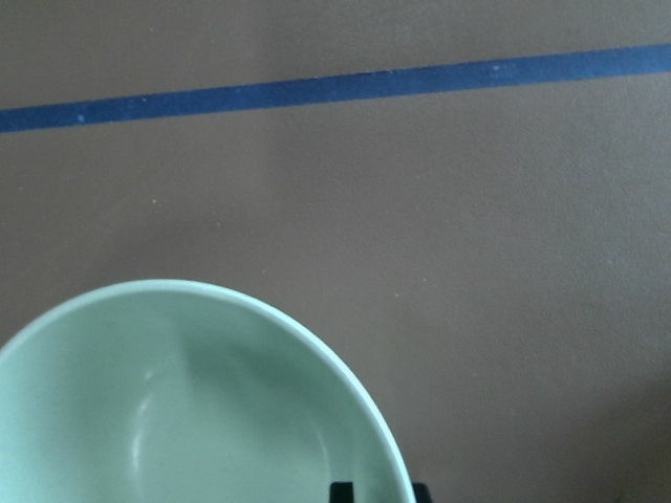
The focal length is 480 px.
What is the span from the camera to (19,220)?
196 millimetres

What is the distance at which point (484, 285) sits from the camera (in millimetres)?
171

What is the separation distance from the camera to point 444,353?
0.171 meters

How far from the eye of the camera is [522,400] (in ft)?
0.547

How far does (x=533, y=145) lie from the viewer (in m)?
0.173

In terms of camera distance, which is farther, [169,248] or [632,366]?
[169,248]

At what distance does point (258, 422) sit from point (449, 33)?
16.1 cm

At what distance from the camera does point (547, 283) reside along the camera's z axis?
16.9 cm

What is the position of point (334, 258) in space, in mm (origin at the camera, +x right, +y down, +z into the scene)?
(-1, 3, 179)

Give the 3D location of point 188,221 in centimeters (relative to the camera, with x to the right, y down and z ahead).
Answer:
(-5.7, -1.1, 18.7)

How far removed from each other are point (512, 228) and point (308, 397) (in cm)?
9.5

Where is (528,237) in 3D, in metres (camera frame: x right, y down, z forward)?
(0.068, -0.004, 0.171)

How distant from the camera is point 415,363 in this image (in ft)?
0.565

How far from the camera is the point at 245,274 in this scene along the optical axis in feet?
0.598

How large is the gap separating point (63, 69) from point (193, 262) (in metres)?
0.099

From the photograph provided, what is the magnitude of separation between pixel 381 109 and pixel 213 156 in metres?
0.067

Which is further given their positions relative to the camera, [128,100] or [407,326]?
[128,100]

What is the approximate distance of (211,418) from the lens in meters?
0.181

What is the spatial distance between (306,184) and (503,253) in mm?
76

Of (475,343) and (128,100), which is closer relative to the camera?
(475,343)

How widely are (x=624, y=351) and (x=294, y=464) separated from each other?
0.122m
